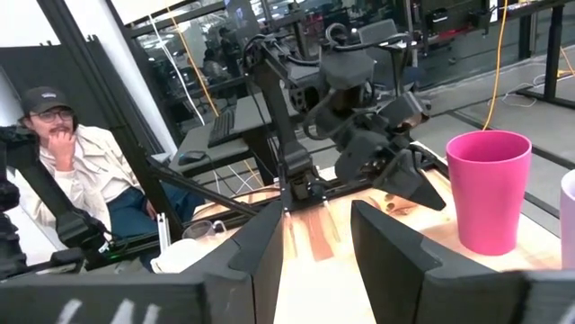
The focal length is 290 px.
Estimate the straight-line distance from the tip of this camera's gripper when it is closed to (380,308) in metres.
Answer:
0.039

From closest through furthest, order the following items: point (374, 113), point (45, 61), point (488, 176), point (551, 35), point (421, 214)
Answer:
1. point (488, 176)
2. point (374, 113)
3. point (421, 214)
4. point (551, 35)
5. point (45, 61)

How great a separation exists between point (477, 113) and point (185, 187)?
3128 mm

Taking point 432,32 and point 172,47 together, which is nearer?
point 432,32

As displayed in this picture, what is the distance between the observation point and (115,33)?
3412mm

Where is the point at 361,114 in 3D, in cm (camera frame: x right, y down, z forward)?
(9.7, -6.7, 41.5)

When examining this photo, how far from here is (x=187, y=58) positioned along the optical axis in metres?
3.718

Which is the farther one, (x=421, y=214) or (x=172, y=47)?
(x=172, y=47)

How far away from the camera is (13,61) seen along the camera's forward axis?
2.640m

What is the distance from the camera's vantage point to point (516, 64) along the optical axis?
3745 millimetres

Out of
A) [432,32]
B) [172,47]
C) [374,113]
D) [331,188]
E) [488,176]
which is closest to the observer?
[488,176]

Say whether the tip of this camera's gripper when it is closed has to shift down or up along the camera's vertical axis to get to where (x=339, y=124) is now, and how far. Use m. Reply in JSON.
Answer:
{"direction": "up", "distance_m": 0.074}

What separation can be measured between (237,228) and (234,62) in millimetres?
3336

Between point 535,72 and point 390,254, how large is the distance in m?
4.559

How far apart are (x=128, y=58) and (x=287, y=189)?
11.825 ft

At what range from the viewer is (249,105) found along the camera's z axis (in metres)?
1.515

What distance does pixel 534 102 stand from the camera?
9.360 ft

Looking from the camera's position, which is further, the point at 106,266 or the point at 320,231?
the point at 106,266

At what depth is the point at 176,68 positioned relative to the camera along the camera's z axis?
374.4 centimetres

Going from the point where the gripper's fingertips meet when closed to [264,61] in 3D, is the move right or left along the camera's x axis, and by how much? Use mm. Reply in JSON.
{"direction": "left", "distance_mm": 71}

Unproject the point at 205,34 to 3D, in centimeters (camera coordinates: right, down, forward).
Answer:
(-110.5, -159.3, 362.7)

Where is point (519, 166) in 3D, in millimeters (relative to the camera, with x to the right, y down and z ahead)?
(235, 4, 299)

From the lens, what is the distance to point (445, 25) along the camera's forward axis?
2118mm

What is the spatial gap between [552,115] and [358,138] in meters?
3.073

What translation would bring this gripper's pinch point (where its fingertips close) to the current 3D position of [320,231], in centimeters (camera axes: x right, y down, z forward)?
(5.2, 14.5, 57.5)

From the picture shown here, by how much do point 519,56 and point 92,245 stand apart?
4637 mm

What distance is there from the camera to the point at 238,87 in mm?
3812
